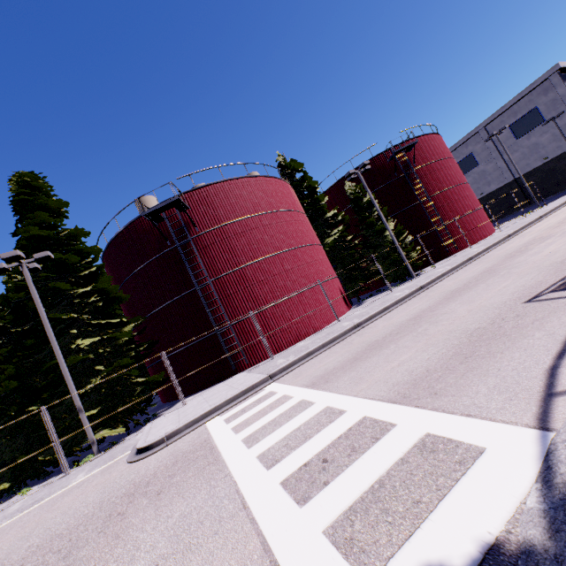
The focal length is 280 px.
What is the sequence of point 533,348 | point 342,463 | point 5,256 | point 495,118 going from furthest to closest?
point 495,118 → point 5,256 → point 533,348 → point 342,463

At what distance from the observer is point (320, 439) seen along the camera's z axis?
5.07 metres

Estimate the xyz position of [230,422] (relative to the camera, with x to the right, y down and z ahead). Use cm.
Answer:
(-163, 432, 877)

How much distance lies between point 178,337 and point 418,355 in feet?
51.3

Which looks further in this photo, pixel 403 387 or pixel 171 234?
pixel 171 234

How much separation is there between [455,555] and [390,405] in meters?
2.88

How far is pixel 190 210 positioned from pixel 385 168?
20.0 metres

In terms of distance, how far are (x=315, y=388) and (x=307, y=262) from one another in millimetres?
13861

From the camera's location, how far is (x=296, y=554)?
297 centimetres

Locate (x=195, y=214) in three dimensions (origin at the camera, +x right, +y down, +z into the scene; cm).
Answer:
(-576, -453, 1872)

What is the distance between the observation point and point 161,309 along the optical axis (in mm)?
18891

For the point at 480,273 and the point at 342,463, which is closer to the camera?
the point at 342,463

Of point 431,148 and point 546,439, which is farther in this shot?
point 431,148

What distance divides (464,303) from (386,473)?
7563mm

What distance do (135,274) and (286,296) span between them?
1047 cm

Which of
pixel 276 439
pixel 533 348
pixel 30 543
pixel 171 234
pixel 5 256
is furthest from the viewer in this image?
pixel 171 234

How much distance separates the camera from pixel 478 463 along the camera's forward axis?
9.86 feet

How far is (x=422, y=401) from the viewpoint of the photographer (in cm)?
470

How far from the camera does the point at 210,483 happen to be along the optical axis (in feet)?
17.9

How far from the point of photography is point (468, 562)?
218 centimetres

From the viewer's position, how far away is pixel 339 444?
464 cm

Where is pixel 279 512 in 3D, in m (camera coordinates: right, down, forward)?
(-0.05, 3.03, 3.74)

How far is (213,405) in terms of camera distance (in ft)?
35.8
